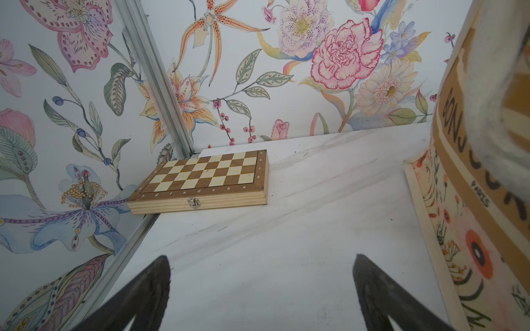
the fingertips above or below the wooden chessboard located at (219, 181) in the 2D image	below
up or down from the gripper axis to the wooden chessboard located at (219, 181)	down
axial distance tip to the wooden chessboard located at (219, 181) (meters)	0.211
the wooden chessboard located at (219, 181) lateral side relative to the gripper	left
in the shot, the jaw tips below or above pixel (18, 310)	above
